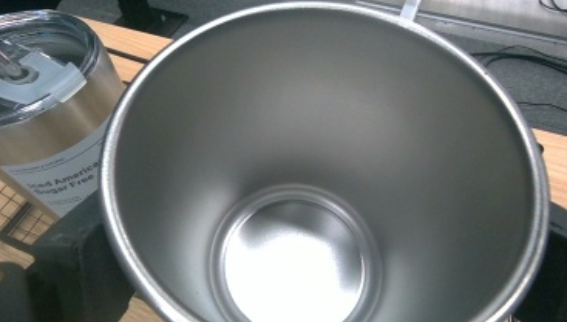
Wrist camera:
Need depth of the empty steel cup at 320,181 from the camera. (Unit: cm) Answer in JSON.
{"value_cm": 12.0}
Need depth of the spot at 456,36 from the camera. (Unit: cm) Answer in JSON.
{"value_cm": 149.7}
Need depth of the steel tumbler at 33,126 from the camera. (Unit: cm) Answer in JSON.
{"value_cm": 15.1}
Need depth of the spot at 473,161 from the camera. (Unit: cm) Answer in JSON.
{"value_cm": 8.1}
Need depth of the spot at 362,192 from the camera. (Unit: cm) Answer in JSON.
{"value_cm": 11.1}
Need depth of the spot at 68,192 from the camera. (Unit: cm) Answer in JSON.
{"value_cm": 18.5}
